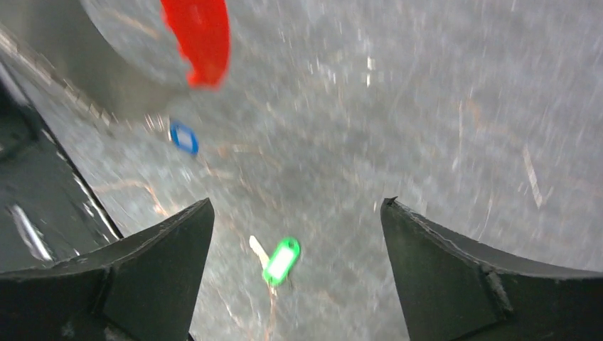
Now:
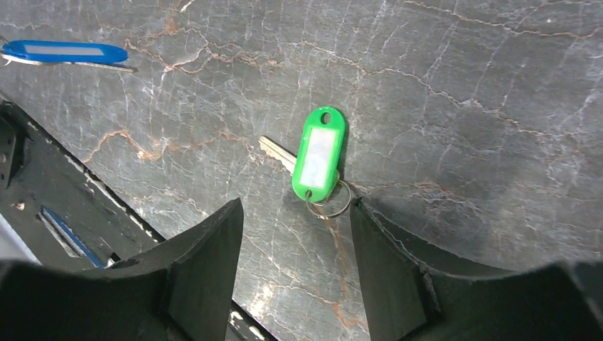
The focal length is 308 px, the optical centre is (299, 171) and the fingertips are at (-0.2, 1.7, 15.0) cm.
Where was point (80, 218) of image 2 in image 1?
[60, 228]
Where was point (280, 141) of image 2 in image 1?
[263, 245]
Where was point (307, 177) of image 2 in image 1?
[273, 271]
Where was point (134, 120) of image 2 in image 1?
[164, 186]
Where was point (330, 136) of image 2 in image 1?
[290, 254]
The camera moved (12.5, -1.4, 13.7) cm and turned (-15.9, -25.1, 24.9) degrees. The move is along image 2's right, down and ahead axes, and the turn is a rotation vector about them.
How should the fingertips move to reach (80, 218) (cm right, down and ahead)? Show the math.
In image 1: (60, 228)
Lens distortion: small
Without the rotation = (60, 228) rotated by (15.9, 25.1, -24.9) degrees = (250, 190)
Disparity in x = 250 − 80 = 170 px
Pixels from centre = 250 − 299 = -49 px
Depth = (focal length × move right − pixels from centre × move ahead) ÷ disparity = (308 × 12.5 − (-49) × 13.7) ÷ 170 = (3850 − (-671.3)) ÷ 170 = 4521.3 ÷ 170 = 26.6 cm
Right of the camera ≈ -19.1 cm
Down from the camera ≈ 4.1 cm
Offset = (right, down, depth) − fingertips = (-19.1, 4.1, 26.6) − (-0.2, 1.7, 15.0) = (-18.9, 2.4, 11.6) cm
If I closed now, would that point be between the fingertips? no
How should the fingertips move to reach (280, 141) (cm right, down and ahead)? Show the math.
In image 1: (263, 245)
Lens distortion: small
Without the rotation = (263, 245) rotated by (15.9, 25.1, -24.9) degrees = (415, 139)
Disparity in x = 415 − 280 = 135 px
Pixels from centre = 415 − 299 = 116 px
Depth = (focal length × move right − pixels from centre × move ahead) ÷ disparity = (308 × 12.5 − 116 × 13.7) ÷ 135 = (3850 − 1589.2) ÷ 135 = 2260.8 ÷ 135 = 16.7 cm
Right of the camera = (x − centre x) × depth ÷ focal length = (280 − 299) × 16.7 ÷ 308 = -1.0 cm
Down from the camera = (y − centre y) × depth ÷ focal length = (141 − 171) × 16.7 ÷ 308 = -1.6 cm
Offset = (right, down, depth) − fingertips = (-1.0, -1.6, 16.7) − (-0.2, 1.7, 15.0) = (-0.8, -3.3, 1.7) cm
If I closed now, would that point be between the fingertips? no
